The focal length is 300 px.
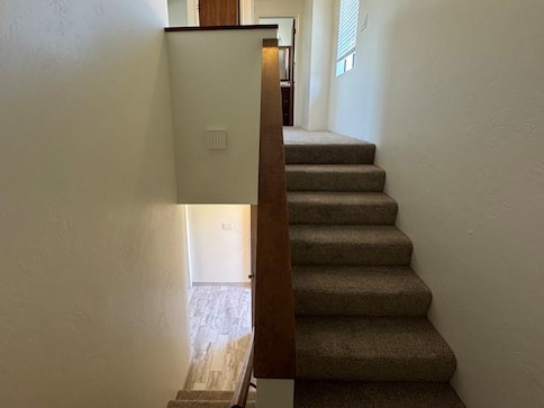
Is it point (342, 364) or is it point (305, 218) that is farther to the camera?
point (305, 218)

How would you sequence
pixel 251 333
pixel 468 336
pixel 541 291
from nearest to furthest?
pixel 541 291, pixel 468 336, pixel 251 333

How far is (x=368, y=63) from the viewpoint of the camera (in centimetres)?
272

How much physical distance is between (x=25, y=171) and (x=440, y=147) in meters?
1.77

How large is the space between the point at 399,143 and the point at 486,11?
3.10 feet

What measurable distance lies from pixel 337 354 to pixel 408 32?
1969 mm

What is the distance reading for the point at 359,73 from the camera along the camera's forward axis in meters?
2.97

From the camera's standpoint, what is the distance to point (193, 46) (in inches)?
89.8

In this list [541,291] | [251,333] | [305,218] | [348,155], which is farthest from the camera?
[251,333]

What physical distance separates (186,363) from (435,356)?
2456 mm

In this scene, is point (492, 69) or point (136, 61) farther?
point (136, 61)

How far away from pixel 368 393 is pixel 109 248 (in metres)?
1.40

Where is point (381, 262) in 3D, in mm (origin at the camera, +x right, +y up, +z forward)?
(687, -363, 1988)

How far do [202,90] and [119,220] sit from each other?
1.41 metres

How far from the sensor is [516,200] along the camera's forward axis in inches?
44.3

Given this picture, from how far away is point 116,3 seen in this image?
1.32 metres

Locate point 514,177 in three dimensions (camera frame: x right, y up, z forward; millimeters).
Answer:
(862, 102, 1129)

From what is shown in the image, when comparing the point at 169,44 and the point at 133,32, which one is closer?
the point at 133,32

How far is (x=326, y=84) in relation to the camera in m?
4.37

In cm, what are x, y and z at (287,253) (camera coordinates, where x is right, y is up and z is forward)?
(4, -14, 92)

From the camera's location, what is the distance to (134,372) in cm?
167

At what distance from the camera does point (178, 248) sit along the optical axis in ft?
8.84

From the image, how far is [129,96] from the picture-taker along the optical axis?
1533 mm
